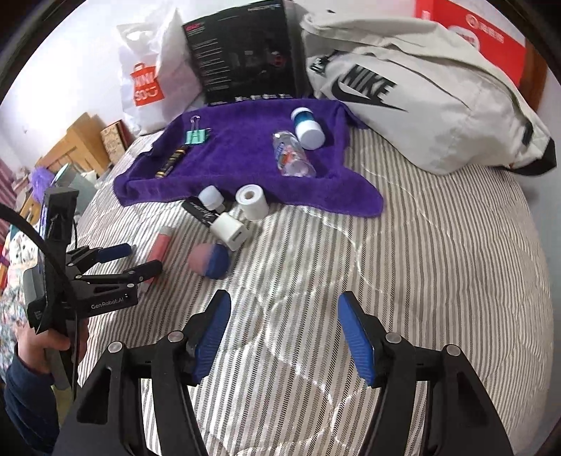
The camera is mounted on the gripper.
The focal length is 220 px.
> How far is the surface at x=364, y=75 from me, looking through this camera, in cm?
The distance between the lens and the surface at x=364, y=75 is 23.6 cm.
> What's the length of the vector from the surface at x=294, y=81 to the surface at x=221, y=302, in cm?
The vector from the surface at x=294, y=81 to the surface at x=221, y=302 has a length of 41.9 cm.
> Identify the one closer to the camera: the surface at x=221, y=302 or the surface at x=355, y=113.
Checking the surface at x=221, y=302 against the surface at x=355, y=113, the one with less depth is the surface at x=221, y=302.
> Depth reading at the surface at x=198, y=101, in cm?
The scene depth at the surface at x=198, y=101 is 42.2 cm.
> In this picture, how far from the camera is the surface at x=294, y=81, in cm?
The camera is separated from the surface at x=294, y=81 by 35.8 cm.
